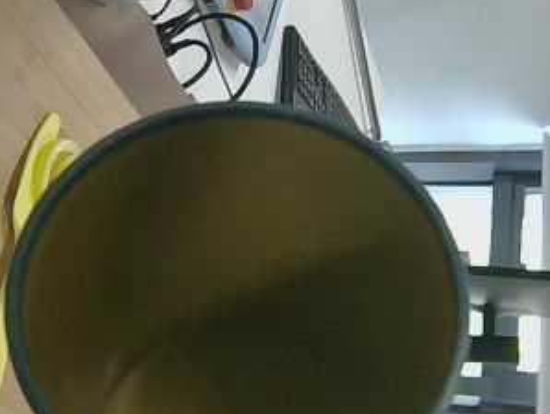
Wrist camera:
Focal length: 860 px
**Estimate depth: the spot at pixel [307, 145]. Measure in millimeters. Tell me briefly.**
Close to 170 millimeters.

**Distance of the spot at pixel [104, 213] from the lens (millimeters)? Tell me briefly.**
Depth: 171 millimeters.

**How far does the spot at pixel [307, 145] sit from the spot at pixel [104, 213] (millimeters)? Tell me briefly.**
43 millimeters

**What's the range from the camera to the spot at pixel [87, 296] (millimeters)? Tell me briefly.**
Looks like 178 millimeters.

